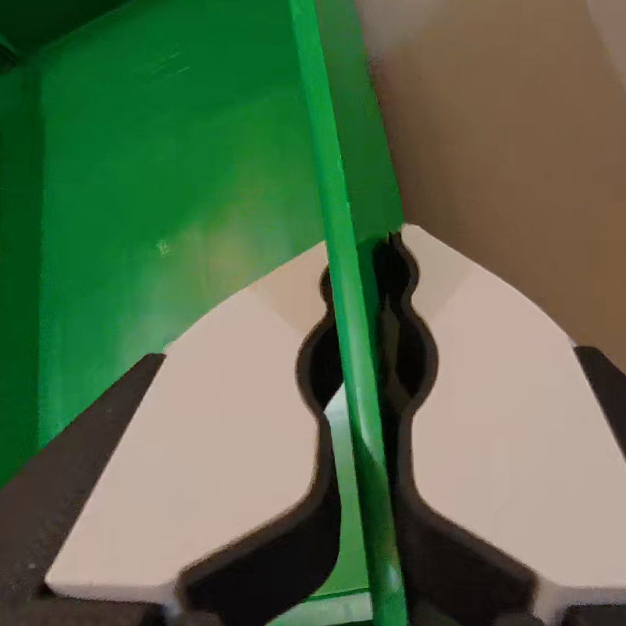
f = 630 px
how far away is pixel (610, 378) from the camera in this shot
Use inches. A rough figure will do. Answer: 3 inches
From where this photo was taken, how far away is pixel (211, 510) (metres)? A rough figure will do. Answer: 0.07 metres
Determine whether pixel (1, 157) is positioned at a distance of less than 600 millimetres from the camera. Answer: Yes
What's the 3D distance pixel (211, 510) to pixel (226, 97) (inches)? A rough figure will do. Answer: 9 inches
